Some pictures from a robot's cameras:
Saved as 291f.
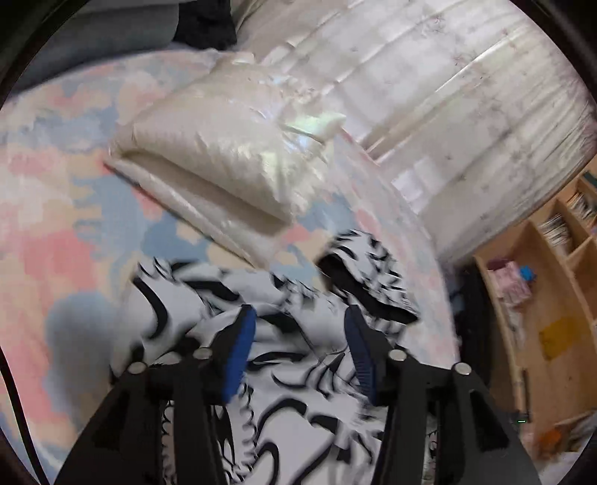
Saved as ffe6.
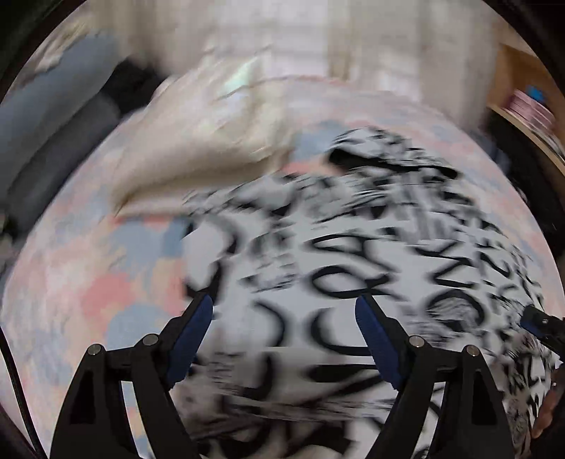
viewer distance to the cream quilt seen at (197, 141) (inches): 9.2
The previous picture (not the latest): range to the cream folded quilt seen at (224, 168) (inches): 8.2
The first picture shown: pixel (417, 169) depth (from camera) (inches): 43.9
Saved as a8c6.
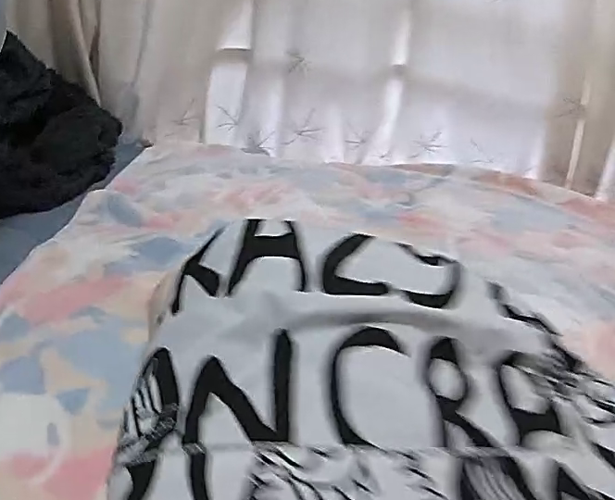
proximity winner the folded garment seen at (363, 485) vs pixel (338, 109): folded garment seen at (363, 485)
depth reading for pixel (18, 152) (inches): 34.2
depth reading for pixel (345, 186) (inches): 38.9
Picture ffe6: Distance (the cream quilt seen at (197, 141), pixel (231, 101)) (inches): 3.7
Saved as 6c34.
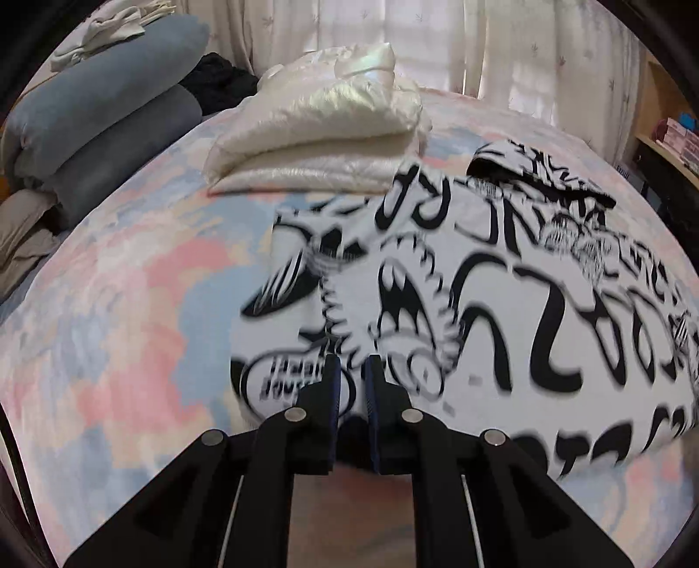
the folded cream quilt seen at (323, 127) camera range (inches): 10.1
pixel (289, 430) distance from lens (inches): 2.7
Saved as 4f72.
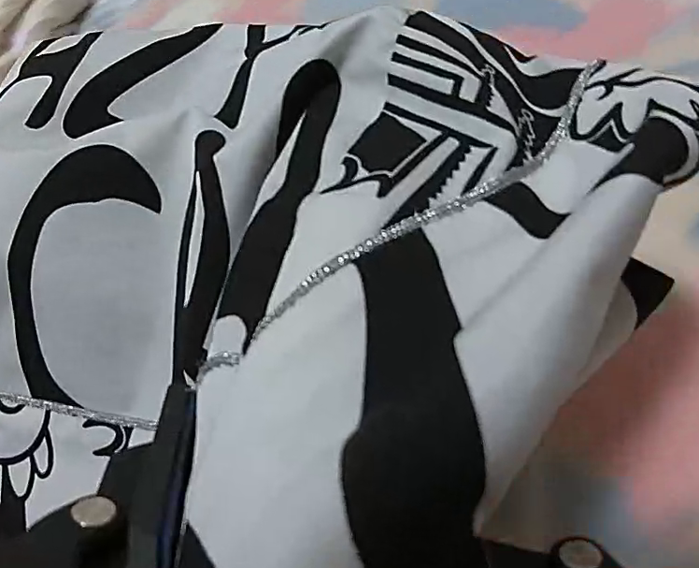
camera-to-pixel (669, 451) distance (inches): 6.3
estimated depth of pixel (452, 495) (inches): 2.7
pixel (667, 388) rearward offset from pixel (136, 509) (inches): 3.6
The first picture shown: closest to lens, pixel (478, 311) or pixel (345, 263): pixel (345, 263)
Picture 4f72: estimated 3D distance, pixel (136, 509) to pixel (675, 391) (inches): 6.7
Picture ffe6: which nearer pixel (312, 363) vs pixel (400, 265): pixel (312, 363)
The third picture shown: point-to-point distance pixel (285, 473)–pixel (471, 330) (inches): 5.8
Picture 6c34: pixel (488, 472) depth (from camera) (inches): 2.0
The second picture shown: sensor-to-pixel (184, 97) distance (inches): 11.7
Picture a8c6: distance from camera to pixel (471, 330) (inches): 13.3
